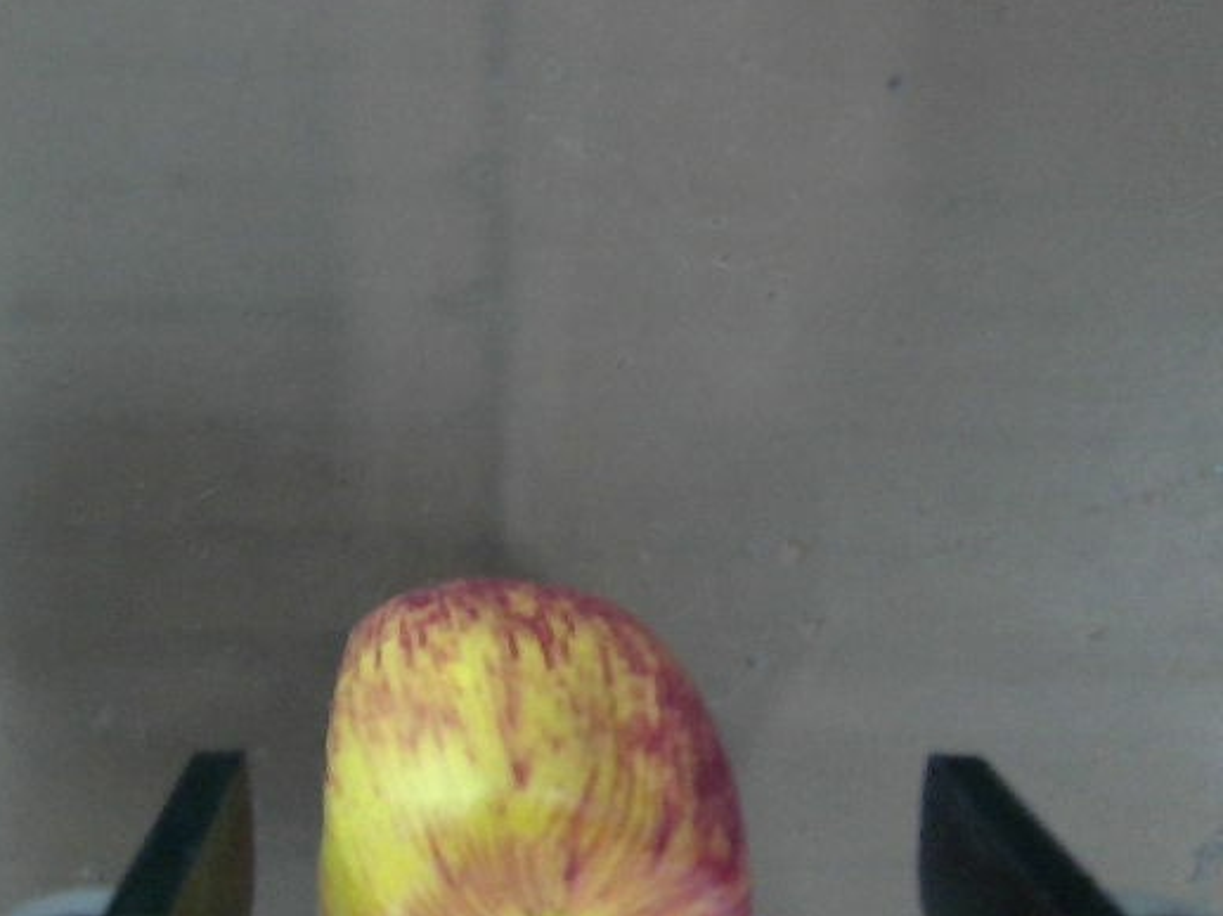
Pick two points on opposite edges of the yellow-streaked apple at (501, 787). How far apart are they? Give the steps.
True span: about 5.0 cm
Edge pixels: (327, 787), (734, 787)
Span in the image = 734 - 327 = 407 px
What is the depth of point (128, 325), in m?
0.17
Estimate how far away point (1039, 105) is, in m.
0.17
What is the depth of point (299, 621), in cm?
18.7
